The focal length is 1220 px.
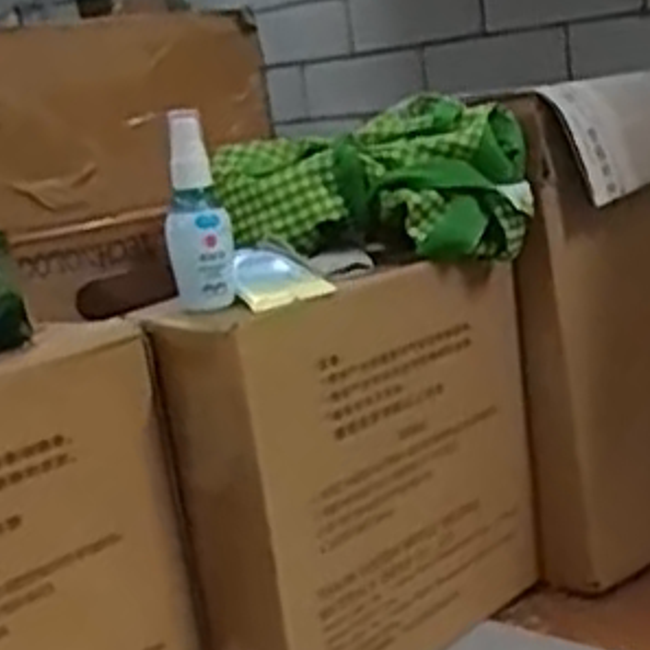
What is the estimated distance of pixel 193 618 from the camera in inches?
30.58

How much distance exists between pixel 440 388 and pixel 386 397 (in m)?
0.061

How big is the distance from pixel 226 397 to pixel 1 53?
0.349 meters

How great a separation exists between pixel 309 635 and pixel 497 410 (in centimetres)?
23.1

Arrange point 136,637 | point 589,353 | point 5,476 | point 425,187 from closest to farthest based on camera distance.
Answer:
point 5,476 → point 136,637 → point 425,187 → point 589,353

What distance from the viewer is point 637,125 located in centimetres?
91.1

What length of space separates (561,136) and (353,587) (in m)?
0.350

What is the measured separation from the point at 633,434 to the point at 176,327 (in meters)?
0.397

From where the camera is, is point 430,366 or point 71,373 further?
point 430,366

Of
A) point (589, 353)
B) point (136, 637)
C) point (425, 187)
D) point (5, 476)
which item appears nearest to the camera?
point (5, 476)

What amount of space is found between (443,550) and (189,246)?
28.3 centimetres

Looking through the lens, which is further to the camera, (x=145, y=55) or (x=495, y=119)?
(x=145, y=55)

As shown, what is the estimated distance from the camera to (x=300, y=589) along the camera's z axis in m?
0.754

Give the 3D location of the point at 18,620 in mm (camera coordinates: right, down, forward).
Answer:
(-169, 164, 692)

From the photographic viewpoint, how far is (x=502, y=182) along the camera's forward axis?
0.835m

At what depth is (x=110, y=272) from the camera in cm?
96.6

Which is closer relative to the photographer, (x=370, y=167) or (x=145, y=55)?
(x=370, y=167)

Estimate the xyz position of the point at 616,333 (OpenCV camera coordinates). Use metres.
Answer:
(0.223, 0.007, 0.921)

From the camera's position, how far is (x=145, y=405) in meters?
0.747

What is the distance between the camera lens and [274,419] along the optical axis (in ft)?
2.406

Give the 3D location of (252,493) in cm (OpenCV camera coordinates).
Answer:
(-4.3, 10.1, 73.6)

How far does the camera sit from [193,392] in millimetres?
747

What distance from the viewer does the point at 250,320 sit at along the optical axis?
0.725m
